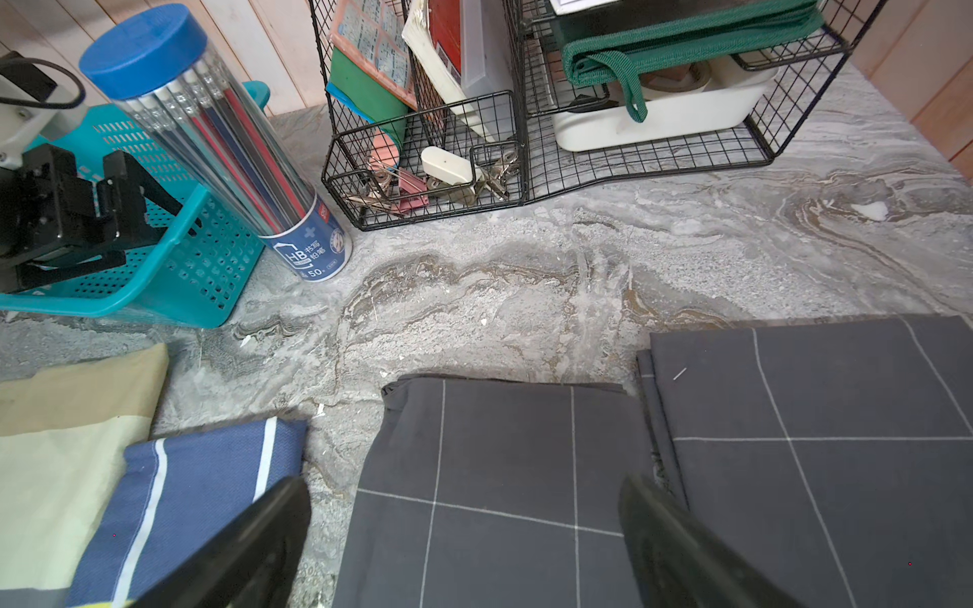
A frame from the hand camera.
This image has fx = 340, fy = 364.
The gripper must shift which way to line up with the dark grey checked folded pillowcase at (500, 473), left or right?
right
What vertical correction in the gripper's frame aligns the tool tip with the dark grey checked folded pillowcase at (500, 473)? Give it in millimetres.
down: 107 millimetres
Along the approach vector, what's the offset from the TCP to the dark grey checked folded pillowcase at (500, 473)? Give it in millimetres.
91 millimetres
